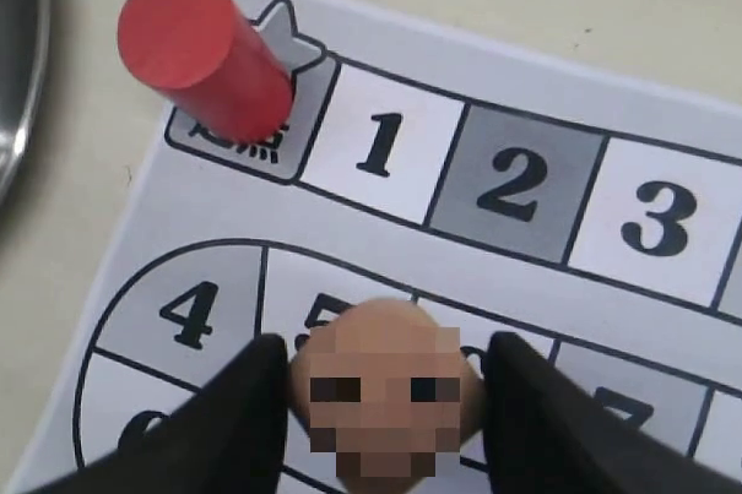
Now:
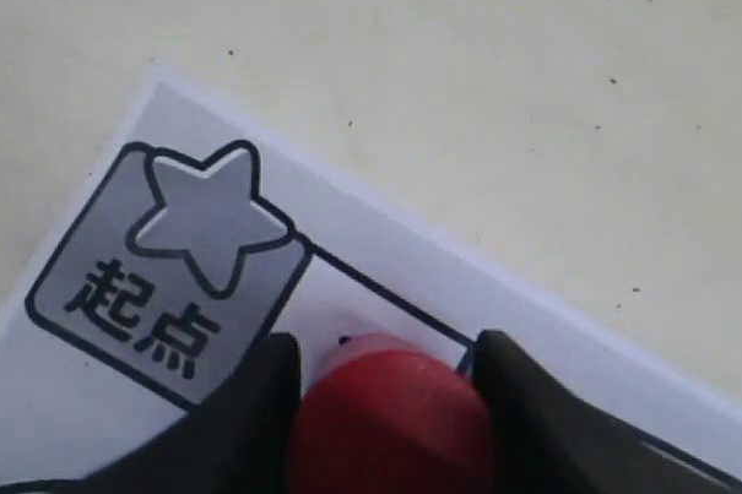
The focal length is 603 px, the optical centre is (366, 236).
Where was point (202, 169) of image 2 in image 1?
[258, 25]
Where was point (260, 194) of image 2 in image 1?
[298, 31]
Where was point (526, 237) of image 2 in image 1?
[496, 13]
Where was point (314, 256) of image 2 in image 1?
[343, 65]
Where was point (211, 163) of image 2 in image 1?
[262, 19]
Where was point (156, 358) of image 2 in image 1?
[252, 155]
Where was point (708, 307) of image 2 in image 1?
[651, 29]
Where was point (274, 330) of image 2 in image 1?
[324, 121]
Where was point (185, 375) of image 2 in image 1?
[273, 161]
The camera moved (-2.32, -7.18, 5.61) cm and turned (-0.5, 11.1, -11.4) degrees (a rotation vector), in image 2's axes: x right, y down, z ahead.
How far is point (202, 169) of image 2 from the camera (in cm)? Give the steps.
Match in image 1: (258, 25)
Lens distortion: small
Corrected for the turn = (258, 25) rotated by (0.5, -11.1, 11.4) degrees = (180, -21)
Shift in y = -21 - 169 = -190 px
Pixels from centre = -21 - 236 = -257 px
Depth = (focal length · move down - pixels from centre · move ahead) / shift = (603 · (-7.18) - (-257) · 5.61) / (-190) = (-4329.54 - (-1441.77)) / (-190) = -2887.77 / (-190) = 15.2 cm
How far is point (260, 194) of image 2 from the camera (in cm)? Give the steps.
Match in image 1: (298, 31)
Lens distortion: small
Corrected for the turn = (298, 31) rotated by (0.5, -11.1, 11.4) degrees = (221, -4)
Shift in y = -4 - 194 = -198 px
Pixels from centre = -4 - 236 = -240 px
Depth = (focal length · move down - pixels from centre · move ahead) / shift = (603 · (-7.18) - (-240) · 5.61) / (-198) = (-4329.54 - (-1346.4)) / (-198) = -2983.14 / (-198) = 15.1 cm
